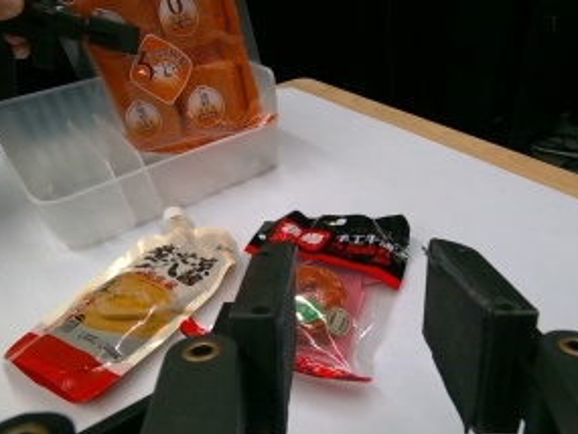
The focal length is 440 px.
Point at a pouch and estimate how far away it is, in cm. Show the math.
Position in the image: (126, 299)
Edges: (41, 385), (219, 229)
Size in the image = √((219 − 41)² + (385 − 229)²) = 237 px
True size ≈ 15.9 cm
Depth = focal length × true size ÷ size in the image = 440 × 15.9 ÷ 237 = 29.5 cm
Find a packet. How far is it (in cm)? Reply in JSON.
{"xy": [335, 274], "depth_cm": 28.5}
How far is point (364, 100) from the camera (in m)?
0.630
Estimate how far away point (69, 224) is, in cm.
34.3
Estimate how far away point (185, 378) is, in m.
0.063
